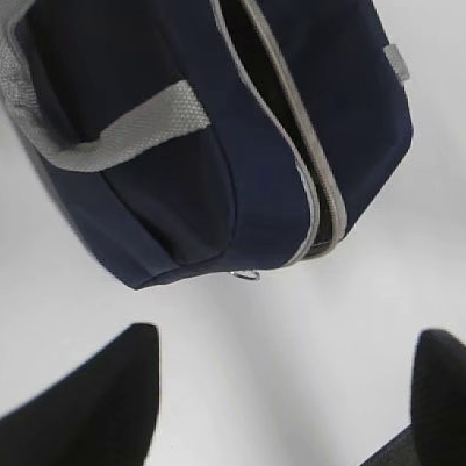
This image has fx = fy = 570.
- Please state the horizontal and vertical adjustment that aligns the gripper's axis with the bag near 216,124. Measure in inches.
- Left by 1.1 inches, up by 1.4 inches.
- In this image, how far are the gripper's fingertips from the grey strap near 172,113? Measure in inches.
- Roughly 4.9 inches.
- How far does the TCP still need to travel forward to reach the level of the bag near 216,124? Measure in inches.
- Roughly 4.3 inches.
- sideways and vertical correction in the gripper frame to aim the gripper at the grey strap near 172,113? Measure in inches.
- Left by 1.7 inches, up by 1.6 inches.
